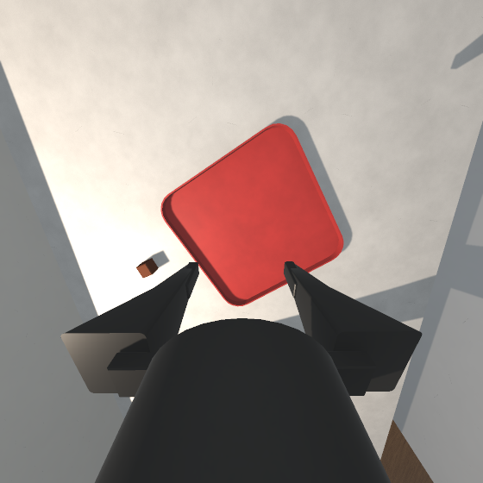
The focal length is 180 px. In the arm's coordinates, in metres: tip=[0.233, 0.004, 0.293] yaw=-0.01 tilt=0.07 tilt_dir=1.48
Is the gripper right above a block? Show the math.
Block: at (147, 267)
Where the gripper would land: (240, 215)
Offset right in the image: about -0.171 m
Offset up in the image: about -0.091 m
Image right, in the arm's axes = (cos(yaw), sin(yaw)) = (cos(-0.01), sin(-0.01)) = (1.000, -0.010)
Image up, in the arm's axes = (-sin(yaw), cos(yaw)) = (0.010, 1.000)
Move = offset right * image right + offset up * image up = -0.171 * (1.000, -0.010) + (-0.091) * (0.010, 1.000) = (-0.172, -0.089) m
Target = tip + move = (0.233, 0.004) + (-0.172, -0.089) = (0.061, -0.085) m
Length of the move = sqrt((-0.172)^2 + (-0.089)^2) = 0.194 m
Lined up (within 0.02 m)? 0.194 >= 0.02, so no
